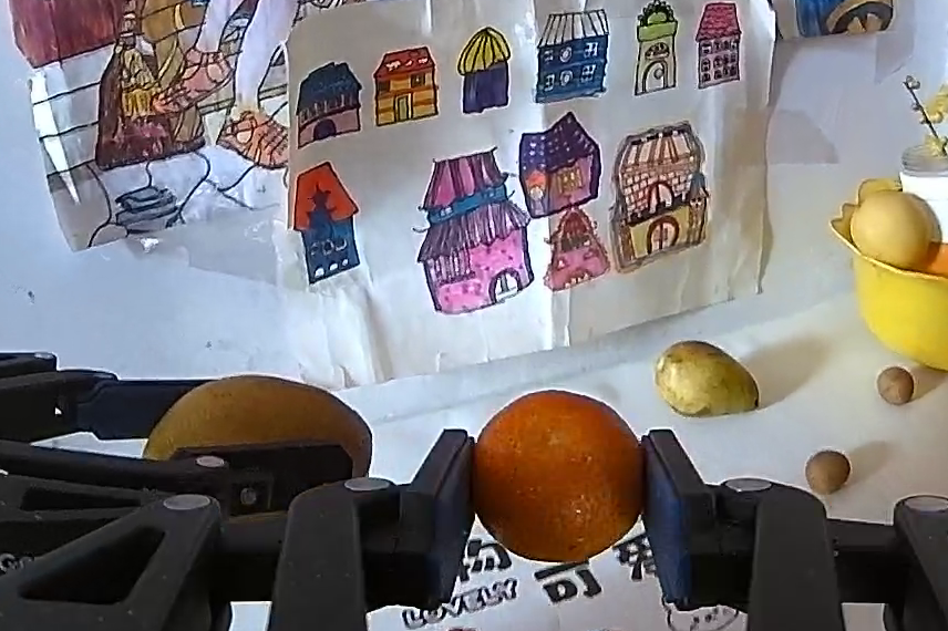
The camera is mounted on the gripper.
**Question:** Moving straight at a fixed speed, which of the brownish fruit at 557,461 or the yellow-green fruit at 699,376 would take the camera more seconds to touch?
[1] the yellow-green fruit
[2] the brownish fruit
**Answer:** 1

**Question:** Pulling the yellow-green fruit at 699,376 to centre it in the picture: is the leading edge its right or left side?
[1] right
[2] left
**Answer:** 2

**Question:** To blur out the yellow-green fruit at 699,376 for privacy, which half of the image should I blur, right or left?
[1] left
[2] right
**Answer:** 2

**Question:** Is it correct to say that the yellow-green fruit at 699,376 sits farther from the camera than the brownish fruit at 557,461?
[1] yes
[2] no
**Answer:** 1

